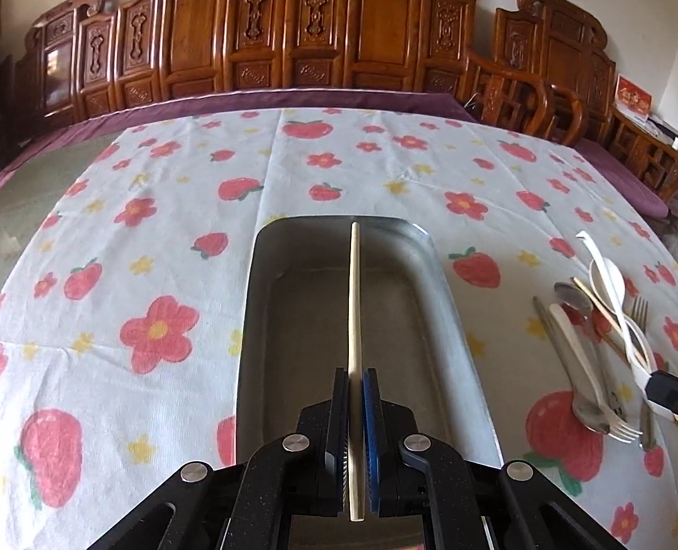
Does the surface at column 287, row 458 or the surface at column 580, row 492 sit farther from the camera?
the surface at column 580, row 492
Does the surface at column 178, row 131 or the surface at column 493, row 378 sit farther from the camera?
the surface at column 178, row 131
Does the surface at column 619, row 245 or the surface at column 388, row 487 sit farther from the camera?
the surface at column 619, row 245
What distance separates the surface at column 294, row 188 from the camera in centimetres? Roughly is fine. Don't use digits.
thirty-six centimetres
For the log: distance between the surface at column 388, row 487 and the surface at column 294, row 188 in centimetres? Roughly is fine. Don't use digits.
thirty-three centimetres
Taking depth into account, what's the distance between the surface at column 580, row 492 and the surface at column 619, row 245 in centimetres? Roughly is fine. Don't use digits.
thirty-seven centimetres
